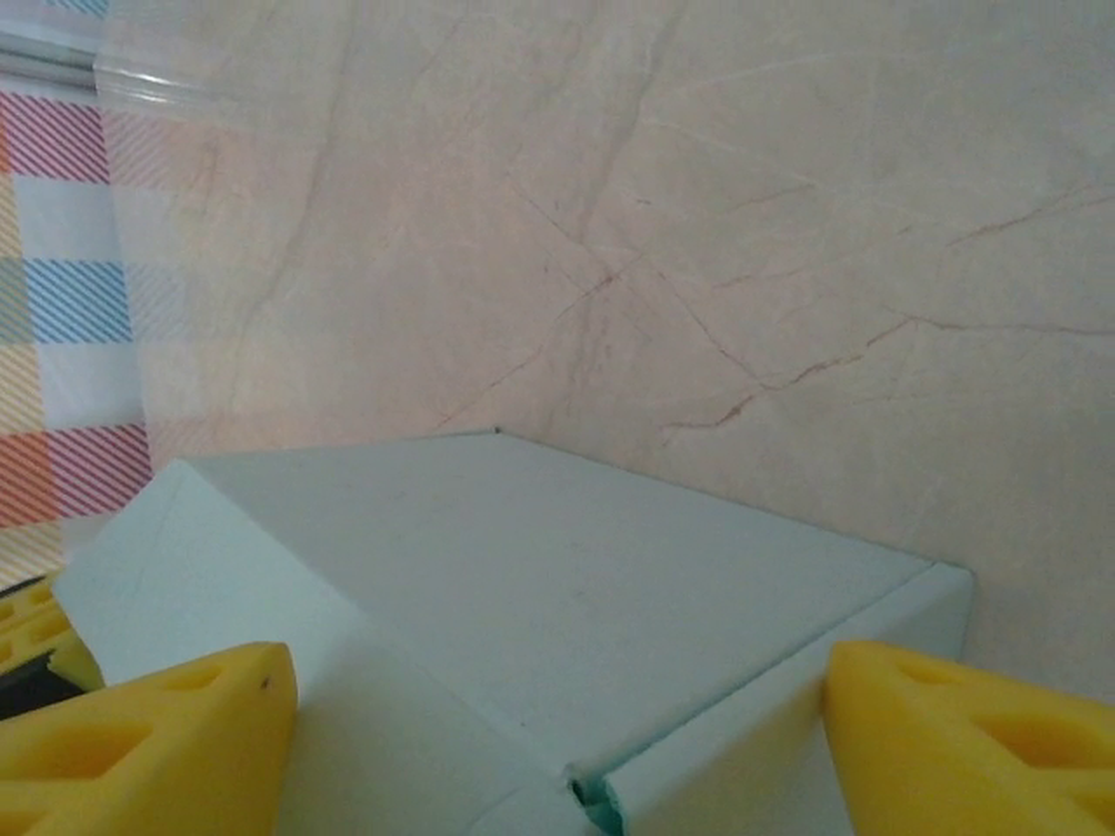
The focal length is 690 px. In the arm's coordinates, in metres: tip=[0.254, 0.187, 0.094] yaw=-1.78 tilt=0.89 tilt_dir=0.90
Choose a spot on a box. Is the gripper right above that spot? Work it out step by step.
Box: at (558, 577)
Where the gripper would land: (560, 678)
Offset right in the picture ≈ -0.018 m
Offset up in the picture ≈ 0.006 m
Picture right, in the arm's axes = (cos(yaw), sin(yaw)) = (cos(-1.78), sin(-1.78)) = (-0.208, -0.978)
Picture up, in the arm's axes = (-sin(yaw), cos(yaw)) = (0.978, -0.208)
Move = offset right · picture right + offset up · picture up = -0.018 · (-0.208, -0.978) + 0.006 · (0.978, -0.208) = (0.010, 0.016) m
Target = tip + move = (0.254, 0.187) + (0.010, 0.016) = (0.264, 0.203) m
Distance to move = √(0.010² + 0.016²) = 0.019 m
Lined up (within 0.02 m)? 0.019 < 0.02, so yes
